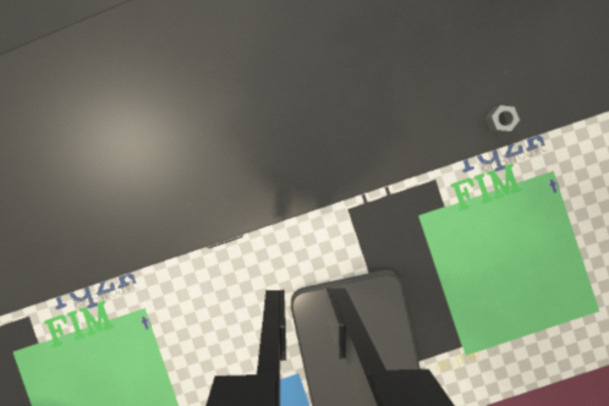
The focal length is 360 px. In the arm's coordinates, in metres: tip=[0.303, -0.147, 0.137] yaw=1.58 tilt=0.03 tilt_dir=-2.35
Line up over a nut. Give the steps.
Nut: at (509, 116)
Where the gripper would land: (299, 254)
Gap right in the picture ≈ 0.144 m
Gap up in the picture ≈ 0.092 m
Picture right, in the arm's axes = (cos(yaw), sin(yaw)) = (cos(1.58), sin(1.58)) = (-0.009, 1.000)
Picture up, in the arm's axes = (-sin(yaw), cos(yaw)) = (-1.000, -0.009)
Move = gap right × picture right + gap up × picture up = 0.144 × (-0.009, 1.000) + 0.092 × (-1.000, -0.009) = (-0.093, 0.143) m
New position = tip + move = (0.303, -0.147) + (-0.093, 0.143) = (0.210, -0.004) m
Length of the move = √((-0.093)² + 0.143²) = 0.171 m
Lined up to begin with (within 0.02 m)? 0.171 ≥ 0.02, so no
